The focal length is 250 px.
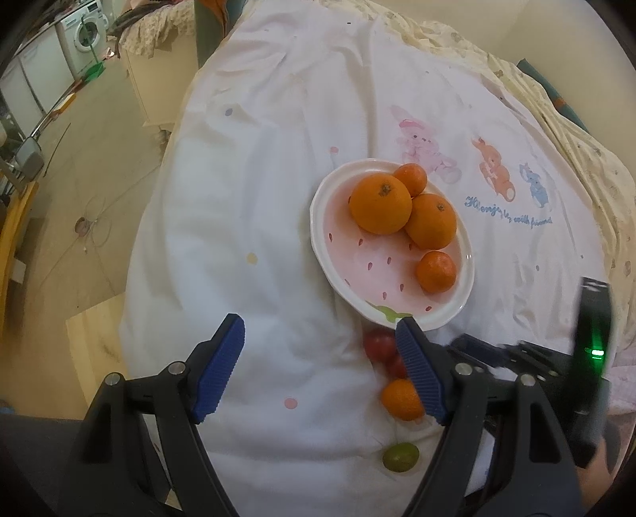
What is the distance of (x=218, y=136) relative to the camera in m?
0.231

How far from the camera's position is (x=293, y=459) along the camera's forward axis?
0.484ft

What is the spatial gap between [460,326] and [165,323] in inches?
11.69

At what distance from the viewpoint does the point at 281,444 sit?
0.151 meters

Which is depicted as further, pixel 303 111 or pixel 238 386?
pixel 303 111

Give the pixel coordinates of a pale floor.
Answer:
(80, 167)

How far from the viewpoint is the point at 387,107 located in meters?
0.343

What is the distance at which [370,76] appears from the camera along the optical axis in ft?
1.065

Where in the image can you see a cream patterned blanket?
(576,131)

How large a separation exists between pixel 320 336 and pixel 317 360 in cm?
2.1

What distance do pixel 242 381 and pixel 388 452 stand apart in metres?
0.144

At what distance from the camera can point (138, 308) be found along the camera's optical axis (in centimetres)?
18.6

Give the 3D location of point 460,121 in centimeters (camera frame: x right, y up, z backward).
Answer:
(28.6, 27.0, -38.2)

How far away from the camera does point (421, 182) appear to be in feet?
0.814

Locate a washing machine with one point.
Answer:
(85, 29)

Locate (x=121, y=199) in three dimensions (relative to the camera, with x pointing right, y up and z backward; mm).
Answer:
(-751, 210, -686)

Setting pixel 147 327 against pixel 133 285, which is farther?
pixel 133 285

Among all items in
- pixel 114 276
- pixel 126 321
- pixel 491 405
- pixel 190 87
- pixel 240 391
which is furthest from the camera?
pixel 114 276

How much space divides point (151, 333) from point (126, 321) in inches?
2.18

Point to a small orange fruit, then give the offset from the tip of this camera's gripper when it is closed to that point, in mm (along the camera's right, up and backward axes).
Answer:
[402,400], offset (69, -85, -39)

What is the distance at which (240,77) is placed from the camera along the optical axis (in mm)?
276
